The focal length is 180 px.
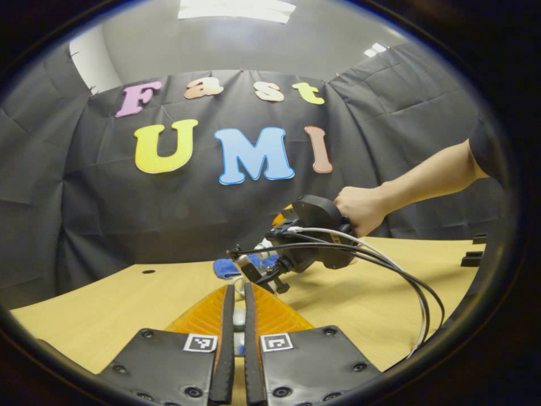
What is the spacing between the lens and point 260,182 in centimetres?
84.9

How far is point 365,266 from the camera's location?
1.517ft

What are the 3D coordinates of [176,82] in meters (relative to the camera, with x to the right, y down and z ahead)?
(-0.568, -0.933, 0.825)

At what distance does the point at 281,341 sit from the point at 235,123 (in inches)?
39.03

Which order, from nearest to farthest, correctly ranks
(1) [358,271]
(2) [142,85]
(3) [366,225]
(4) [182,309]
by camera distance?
(3) [366,225], (4) [182,309], (1) [358,271], (2) [142,85]

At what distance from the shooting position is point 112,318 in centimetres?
18.5

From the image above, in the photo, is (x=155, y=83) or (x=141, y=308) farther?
(x=155, y=83)

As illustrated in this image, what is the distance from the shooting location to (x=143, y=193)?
685mm

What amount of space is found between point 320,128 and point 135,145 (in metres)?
1.06

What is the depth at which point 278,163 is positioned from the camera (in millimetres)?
884

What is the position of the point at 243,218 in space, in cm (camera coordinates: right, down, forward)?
(-12.0, 8.0, 81.6)

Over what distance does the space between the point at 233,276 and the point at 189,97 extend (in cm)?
109.6

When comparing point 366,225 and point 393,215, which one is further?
point 393,215

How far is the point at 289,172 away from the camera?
0.90m

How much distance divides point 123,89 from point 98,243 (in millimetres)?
1175

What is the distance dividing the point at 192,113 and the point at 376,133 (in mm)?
1122

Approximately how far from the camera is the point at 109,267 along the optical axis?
0.58 metres

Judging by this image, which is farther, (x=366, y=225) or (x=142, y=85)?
(x=142, y=85)

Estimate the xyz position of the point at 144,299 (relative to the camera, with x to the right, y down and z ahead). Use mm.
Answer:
(-314, 289, 323)

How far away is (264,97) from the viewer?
3.166 ft

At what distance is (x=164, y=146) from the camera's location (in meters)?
0.74

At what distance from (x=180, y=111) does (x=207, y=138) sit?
276 millimetres

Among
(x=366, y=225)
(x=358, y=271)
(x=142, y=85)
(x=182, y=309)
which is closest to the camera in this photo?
(x=366, y=225)
